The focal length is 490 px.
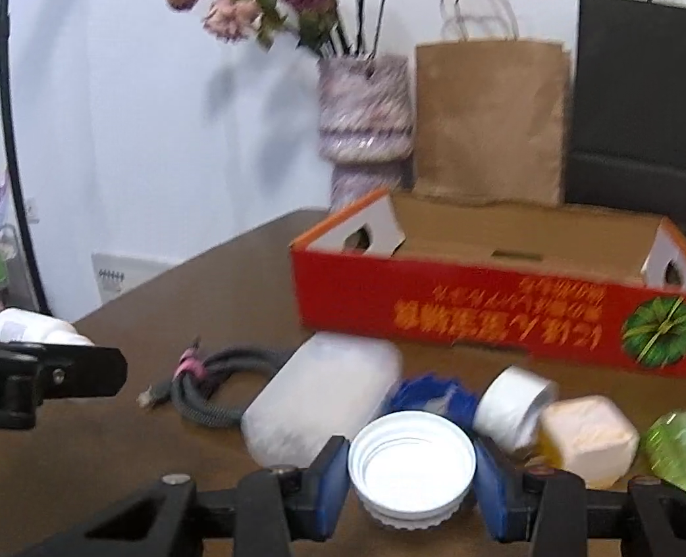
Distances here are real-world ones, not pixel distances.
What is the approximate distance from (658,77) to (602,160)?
12.1 cm

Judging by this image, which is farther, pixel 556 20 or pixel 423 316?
pixel 556 20

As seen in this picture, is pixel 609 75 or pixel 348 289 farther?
pixel 609 75

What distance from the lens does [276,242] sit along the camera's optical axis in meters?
0.637

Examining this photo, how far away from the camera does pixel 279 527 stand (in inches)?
2.83

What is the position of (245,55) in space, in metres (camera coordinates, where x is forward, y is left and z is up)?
(0.806, 0.184, 0.401)

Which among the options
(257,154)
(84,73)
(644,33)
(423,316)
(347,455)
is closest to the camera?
(347,455)

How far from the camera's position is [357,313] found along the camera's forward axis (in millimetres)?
382

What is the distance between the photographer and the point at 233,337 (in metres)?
0.401

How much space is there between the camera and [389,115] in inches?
24.13

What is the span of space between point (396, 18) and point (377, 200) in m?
0.323

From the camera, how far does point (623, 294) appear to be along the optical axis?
289 millimetres

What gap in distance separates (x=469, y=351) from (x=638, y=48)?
0.392m

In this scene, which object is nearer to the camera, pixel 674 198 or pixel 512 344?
pixel 512 344

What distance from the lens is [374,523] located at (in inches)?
8.28

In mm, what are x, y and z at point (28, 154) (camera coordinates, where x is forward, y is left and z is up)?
(1311, 1024, 421)

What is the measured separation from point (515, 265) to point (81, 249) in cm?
123.4

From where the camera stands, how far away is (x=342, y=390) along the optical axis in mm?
254

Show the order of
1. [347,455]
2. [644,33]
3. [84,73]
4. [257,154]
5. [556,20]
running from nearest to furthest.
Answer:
[347,455], [644,33], [556,20], [257,154], [84,73]

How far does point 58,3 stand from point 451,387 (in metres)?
1.425

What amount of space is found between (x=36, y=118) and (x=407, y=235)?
4.236 feet

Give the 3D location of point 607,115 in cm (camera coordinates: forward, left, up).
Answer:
(46.6, -28.5, 19.1)

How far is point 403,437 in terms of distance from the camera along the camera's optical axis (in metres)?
0.129
